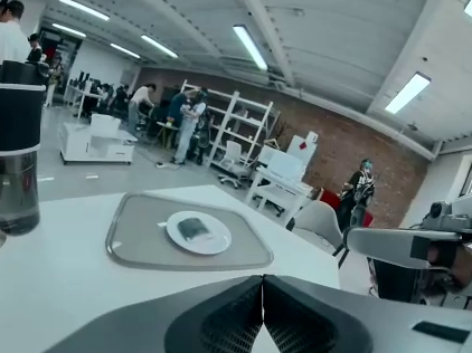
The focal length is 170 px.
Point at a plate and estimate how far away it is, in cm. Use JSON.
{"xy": [220, 241], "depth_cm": 38.6}
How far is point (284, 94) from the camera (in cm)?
400.0
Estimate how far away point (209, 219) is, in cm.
43.6
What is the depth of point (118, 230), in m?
0.262
